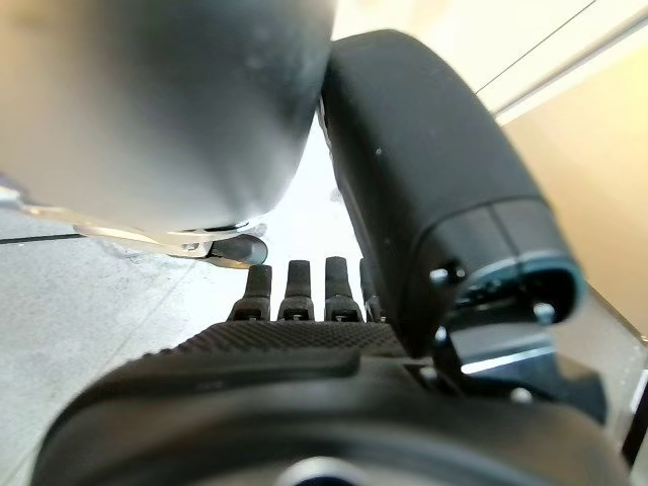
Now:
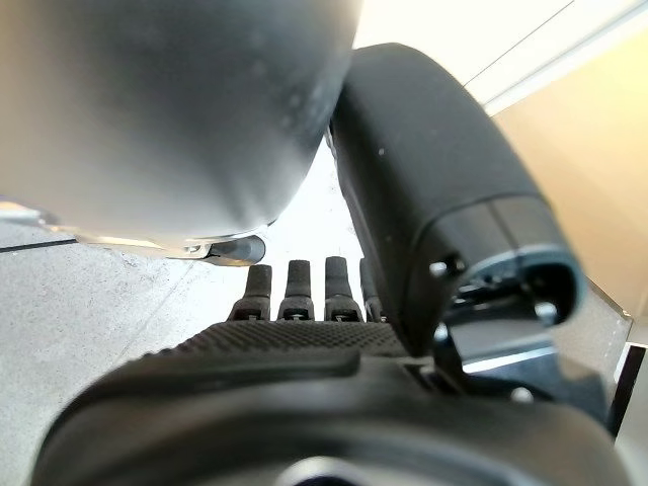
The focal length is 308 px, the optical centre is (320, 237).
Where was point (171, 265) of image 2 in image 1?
[172, 264]
